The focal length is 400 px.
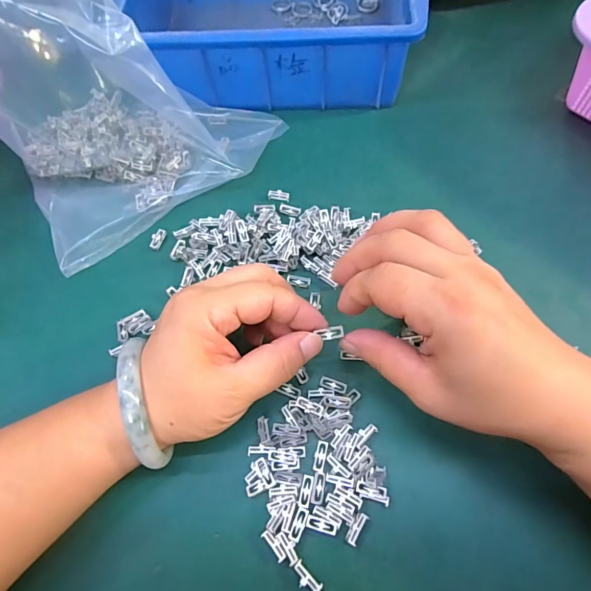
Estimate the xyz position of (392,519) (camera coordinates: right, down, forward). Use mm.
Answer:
(54, 123, 221)

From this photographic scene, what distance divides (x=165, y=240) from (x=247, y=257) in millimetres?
66

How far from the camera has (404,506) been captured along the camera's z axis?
0.22 meters

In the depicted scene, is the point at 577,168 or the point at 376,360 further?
the point at 577,168

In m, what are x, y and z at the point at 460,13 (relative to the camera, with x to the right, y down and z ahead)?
(0.167, -0.286, 0.401)

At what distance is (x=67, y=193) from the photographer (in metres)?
0.32

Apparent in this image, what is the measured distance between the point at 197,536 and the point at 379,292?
167mm

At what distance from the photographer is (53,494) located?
0.596 ft

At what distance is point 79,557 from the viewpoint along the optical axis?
0.700 ft

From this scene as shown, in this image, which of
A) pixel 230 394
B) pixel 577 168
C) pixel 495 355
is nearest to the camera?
pixel 495 355

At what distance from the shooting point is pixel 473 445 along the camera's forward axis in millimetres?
227

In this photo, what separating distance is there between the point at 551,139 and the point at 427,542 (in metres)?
0.31

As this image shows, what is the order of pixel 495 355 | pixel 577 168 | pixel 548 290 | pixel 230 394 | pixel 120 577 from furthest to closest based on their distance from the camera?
pixel 577 168 → pixel 548 290 → pixel 120 577 → pixel 230 394 → pixel 495 355

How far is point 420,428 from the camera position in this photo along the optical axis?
0.771ft

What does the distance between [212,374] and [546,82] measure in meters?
0.38

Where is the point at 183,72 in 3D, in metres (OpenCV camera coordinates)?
(-0.090, -0.180, 0.318)

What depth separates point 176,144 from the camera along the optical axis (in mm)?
335

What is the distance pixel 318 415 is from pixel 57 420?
13.7 cm

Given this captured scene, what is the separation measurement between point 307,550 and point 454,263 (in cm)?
16.9

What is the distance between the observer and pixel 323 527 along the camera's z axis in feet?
0.71

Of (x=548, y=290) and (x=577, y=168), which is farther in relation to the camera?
(x=577, y=168)

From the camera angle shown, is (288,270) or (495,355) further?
(288,270)

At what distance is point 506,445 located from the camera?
22.4 cm
